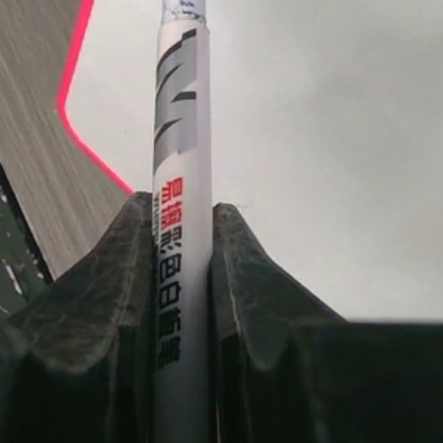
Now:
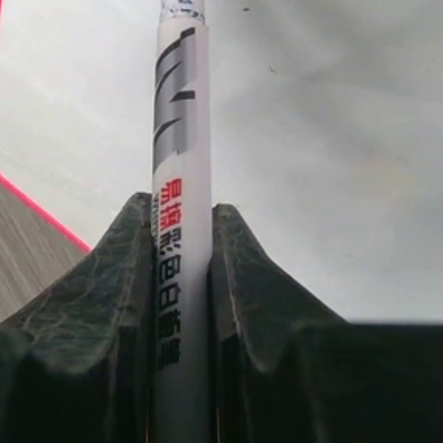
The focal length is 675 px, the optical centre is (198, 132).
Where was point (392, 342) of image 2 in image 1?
on the gripper
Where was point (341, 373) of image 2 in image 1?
on the gripper
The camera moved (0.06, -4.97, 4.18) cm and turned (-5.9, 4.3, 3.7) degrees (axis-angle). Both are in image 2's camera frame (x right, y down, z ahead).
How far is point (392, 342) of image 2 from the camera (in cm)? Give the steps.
Same point in image 1: it moves with the camera, so can't triangulate
Estimated depth ≈ 3.5 cm
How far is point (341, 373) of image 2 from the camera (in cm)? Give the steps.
Same point in image 1: it moves with the camera, so can't triangulate
Estimated depth ≈ 3.4 cm
